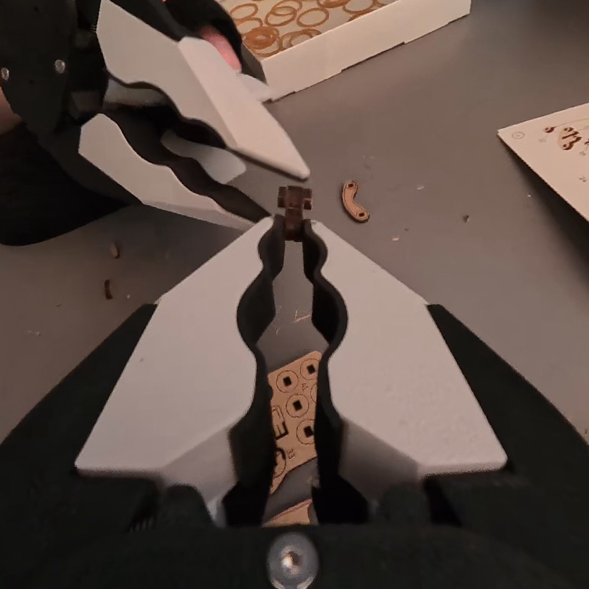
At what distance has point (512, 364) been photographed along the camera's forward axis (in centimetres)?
19.1

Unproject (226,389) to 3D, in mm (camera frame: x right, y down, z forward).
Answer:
(-12, 16, 78)

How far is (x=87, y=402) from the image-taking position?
0.076 metres

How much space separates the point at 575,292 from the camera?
0.654ft

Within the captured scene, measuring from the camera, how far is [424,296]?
0.214 meters

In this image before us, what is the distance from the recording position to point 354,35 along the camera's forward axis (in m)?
0.294

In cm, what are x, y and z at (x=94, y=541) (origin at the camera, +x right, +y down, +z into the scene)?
(-2.5, 3.1, 5.9)

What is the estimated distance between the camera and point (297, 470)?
0.619ft

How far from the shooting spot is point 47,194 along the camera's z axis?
0.285 metres

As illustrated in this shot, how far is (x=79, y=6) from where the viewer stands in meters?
0.165

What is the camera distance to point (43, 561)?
58mm
